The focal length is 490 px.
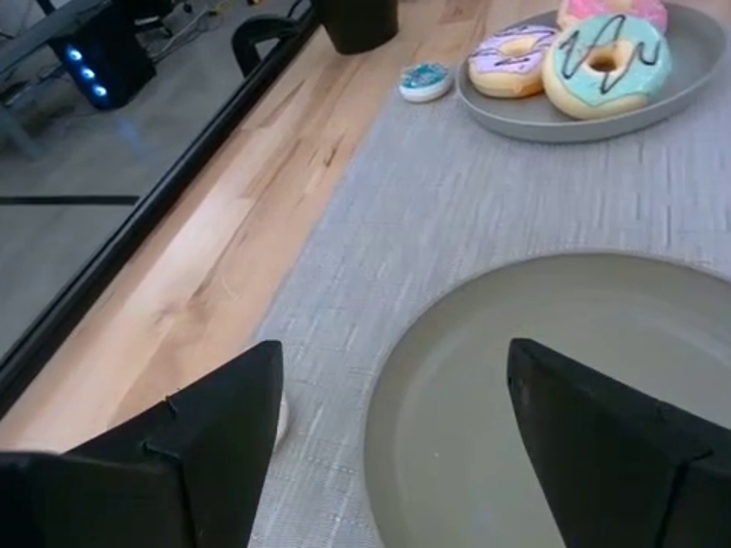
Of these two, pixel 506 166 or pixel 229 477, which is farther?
pixel 506 166

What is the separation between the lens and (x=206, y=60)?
335.1cm

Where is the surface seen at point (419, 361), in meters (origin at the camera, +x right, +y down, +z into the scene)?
(0.028, 0.046, 0.261)

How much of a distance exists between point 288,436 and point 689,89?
0.344m

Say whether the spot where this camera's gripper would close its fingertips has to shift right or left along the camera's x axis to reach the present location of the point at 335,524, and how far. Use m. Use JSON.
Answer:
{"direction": "left", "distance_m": 0.021}

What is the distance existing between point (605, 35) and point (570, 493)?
373 mm

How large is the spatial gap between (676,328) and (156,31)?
458.9 centimetres

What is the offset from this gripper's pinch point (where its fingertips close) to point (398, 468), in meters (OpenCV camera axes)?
(0.007, 0.068, 0.114)

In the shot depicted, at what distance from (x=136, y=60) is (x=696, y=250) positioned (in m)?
3.827

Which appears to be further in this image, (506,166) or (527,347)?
(506,166)

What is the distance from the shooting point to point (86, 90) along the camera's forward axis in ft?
10.473

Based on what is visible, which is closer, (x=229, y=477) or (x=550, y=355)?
(x=229, y=477)

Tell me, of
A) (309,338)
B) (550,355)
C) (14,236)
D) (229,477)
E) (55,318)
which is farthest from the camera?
(14,236)

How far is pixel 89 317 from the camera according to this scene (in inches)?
15.39

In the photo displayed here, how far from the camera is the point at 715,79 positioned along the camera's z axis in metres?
0.369

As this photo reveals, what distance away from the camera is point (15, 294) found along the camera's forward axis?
2.033 m

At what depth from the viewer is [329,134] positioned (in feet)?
1.571

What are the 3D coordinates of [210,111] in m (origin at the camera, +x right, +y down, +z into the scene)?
(-0.864, -0.905, 2.740)

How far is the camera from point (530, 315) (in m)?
0.266

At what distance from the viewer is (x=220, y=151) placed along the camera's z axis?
521mm

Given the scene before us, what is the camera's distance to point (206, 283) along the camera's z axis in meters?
0.377

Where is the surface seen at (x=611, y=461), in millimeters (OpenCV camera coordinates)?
(35, 27, 70)

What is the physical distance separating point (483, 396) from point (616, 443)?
0.181m

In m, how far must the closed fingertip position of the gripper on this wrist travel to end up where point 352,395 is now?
0.172

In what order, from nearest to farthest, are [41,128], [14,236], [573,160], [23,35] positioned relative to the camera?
[573,160]
[14,236]
[23,35]
[41,128]

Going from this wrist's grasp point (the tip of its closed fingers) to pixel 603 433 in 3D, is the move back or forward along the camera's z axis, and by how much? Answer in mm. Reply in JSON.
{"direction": "back", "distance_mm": 38}

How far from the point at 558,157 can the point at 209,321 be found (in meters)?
0.276
